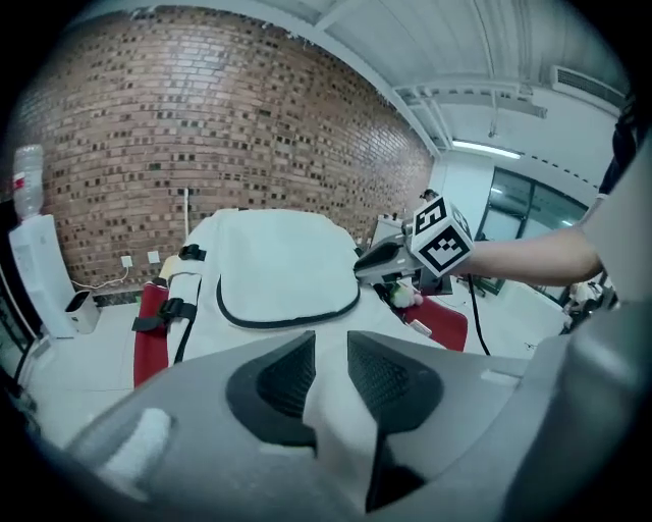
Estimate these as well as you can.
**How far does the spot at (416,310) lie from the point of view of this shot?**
Maybe 33.9 cm.

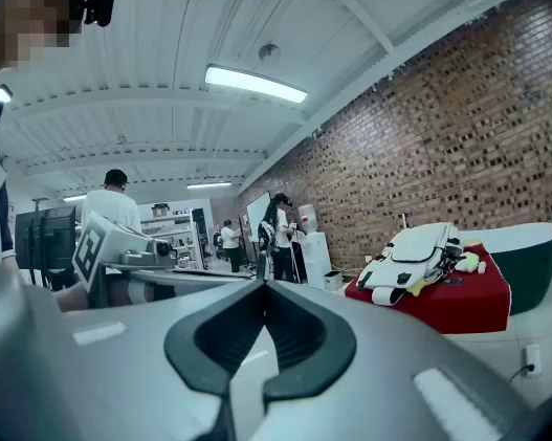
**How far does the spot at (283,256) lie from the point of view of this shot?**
Maybe 239.5 cm.

